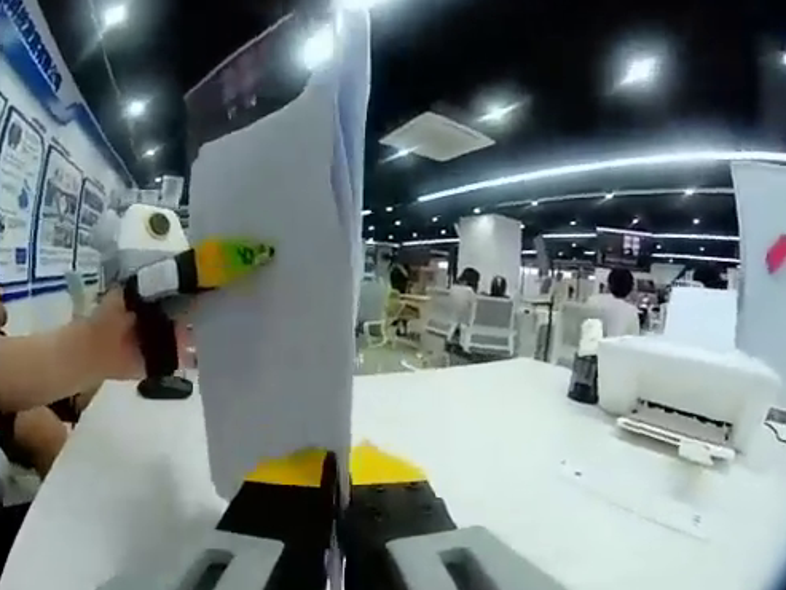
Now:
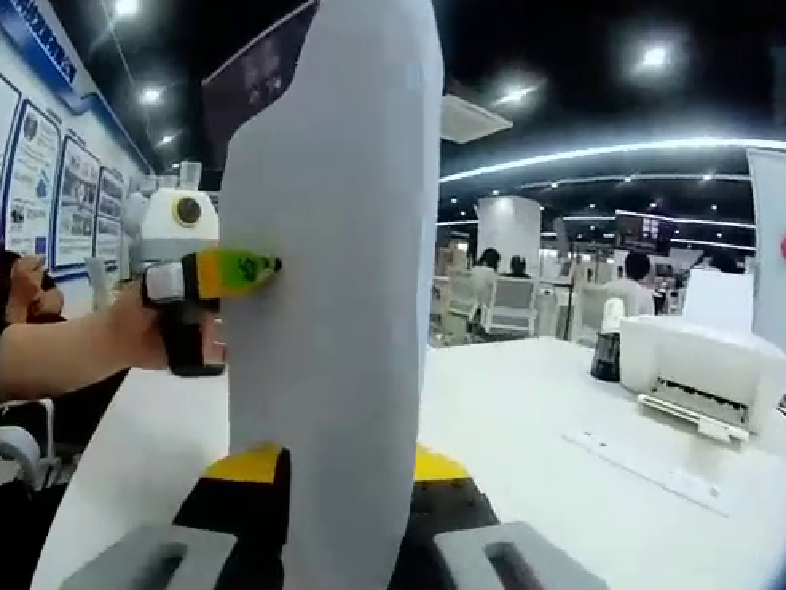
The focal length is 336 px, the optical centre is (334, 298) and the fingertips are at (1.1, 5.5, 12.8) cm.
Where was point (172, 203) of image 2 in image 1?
[145, 217]
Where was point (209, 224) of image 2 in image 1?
[178, 236]
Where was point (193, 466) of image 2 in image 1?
[162, 479]
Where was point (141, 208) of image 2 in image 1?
[115, 223]
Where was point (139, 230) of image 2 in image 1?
[114, 244]
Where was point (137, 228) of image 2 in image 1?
[112, 242]
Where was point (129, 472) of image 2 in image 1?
[100, 484]
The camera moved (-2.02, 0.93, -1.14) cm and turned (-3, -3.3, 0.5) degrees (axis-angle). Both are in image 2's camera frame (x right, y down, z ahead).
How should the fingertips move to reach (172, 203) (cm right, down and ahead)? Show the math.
In image 1: (145, 217)
Lens distortion: too large to triangulate
Depth ~ 23.9 cm
Right of the camera ~ -12.9 cm
Down from the camera ~ -7.6 cm
From the fingertips = (right, down, depth) - fingertips = (-12.9, -7.6, 23.9) - (1.1, 5.5, 12.8) = (-14.0, -13.1, 11.1) cm
Would closing now pinch that exact spot? no
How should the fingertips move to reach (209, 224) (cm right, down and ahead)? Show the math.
In image 1: (178, 236)
Lens distortion: too large to triangulate
Depth ~ 25.6 cm
Right of the camera ~ -10.2 cm
Down from the camera ~ -6.0 cm
From the fingertips = (right, down, depth) - fingertips = (-10.2, -6.0, 25.6) - (1.1, 5.5, 12.8) = (-11.3, -11.5, 12.8) cm
Would closing now pinch that exact spot? no
